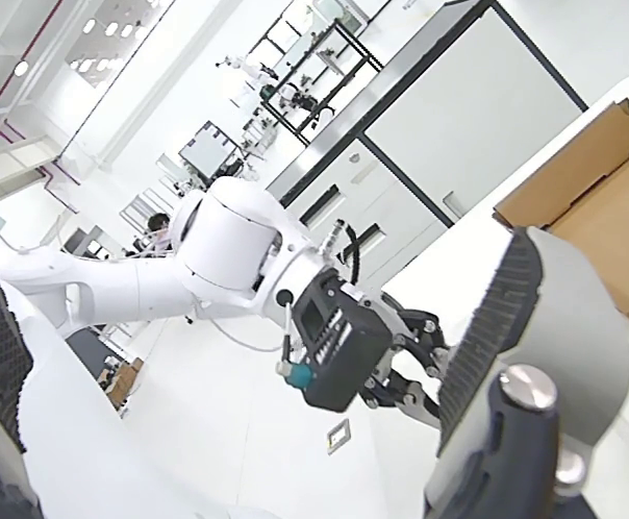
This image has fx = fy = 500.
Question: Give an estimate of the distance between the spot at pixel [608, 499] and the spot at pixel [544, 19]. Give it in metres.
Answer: 3.922 metres

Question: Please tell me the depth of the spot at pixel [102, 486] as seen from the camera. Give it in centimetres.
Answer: 42.0 centimetres

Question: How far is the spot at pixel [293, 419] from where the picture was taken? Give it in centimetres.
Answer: 246.1 centimetres

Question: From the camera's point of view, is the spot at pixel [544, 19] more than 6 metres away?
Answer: no

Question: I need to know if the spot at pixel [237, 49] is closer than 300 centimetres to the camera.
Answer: no

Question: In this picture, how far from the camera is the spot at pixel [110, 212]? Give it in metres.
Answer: 5.761 metres

